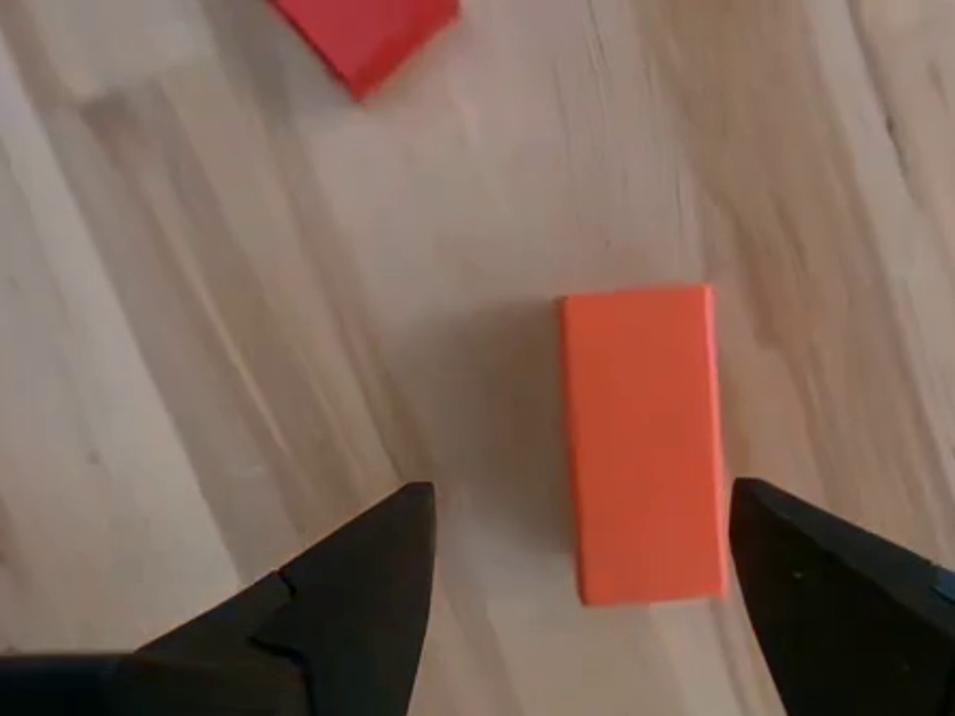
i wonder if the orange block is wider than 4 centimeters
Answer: no
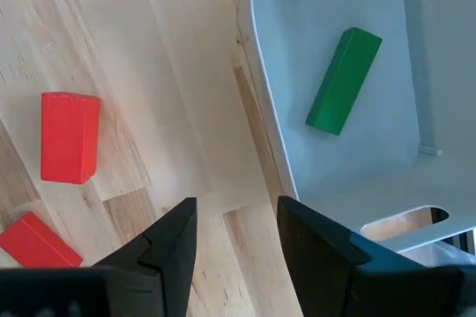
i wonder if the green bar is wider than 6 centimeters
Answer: no
